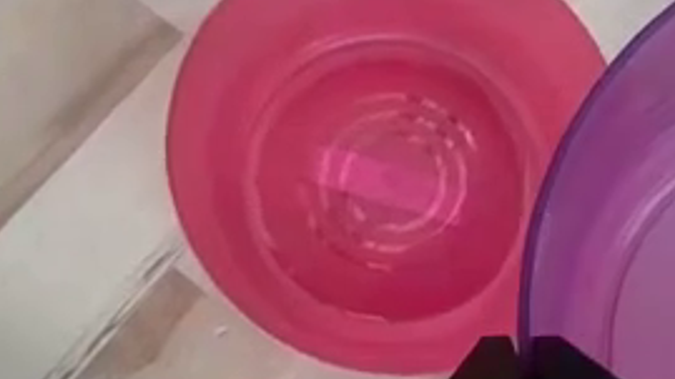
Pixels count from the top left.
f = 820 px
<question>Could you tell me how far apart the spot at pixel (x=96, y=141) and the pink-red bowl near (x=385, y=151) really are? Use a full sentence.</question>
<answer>The direct distance between the spot at pixel (x=96, y=141) and the pink-red bowl near (x=385, y=151) works out to 8.5cm.</answer>
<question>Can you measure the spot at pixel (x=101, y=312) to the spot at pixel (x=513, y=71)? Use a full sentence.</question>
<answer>Taking depth into account, the spot at pixel (x=101, y=312) and the spot at pixel (x=513, y=71) are 14.0cm apart.</answer>
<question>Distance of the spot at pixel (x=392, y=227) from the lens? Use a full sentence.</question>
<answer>The distance between the lens and the spot at pixel (x=392, y=227) is 24.6cm.</answer>
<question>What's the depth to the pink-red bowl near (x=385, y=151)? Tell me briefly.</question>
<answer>The pink-red bowl near (x=385, y=151) sits 25.2cm from the camera.</answer>
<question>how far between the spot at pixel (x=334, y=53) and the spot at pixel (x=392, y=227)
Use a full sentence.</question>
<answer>The estimated distance from the spot at pixel (x=392, y=227) to the spot at pixel (x=334, y=53) is 5.7cm.</answer>
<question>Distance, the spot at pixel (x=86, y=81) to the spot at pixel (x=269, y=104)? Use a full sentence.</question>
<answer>Measured point to point, the spot at pixel (x=86, y=81) and the spot at pixel (x=269, y=104) are 5.6cm apart.</answer>
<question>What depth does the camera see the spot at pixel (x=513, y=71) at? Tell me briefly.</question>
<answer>The depth of the spot at pixel (x=513, y=71) is 24.7cm.</answer>
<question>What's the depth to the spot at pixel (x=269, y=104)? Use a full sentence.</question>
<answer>The estimated depth of the spot at pixel (x=269, y=104) from the camera is 25.2cm.</answer>
